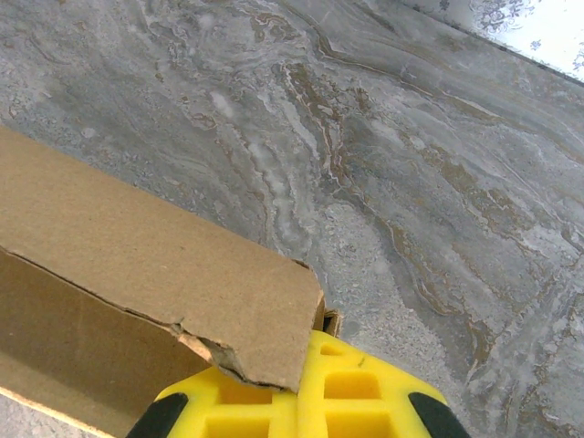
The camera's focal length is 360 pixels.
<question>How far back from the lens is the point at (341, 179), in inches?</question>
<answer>About 12.3 inches from the camera.</answer>
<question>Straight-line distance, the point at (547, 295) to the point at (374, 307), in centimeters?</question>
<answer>I get 15.4 centimeters.</answer>
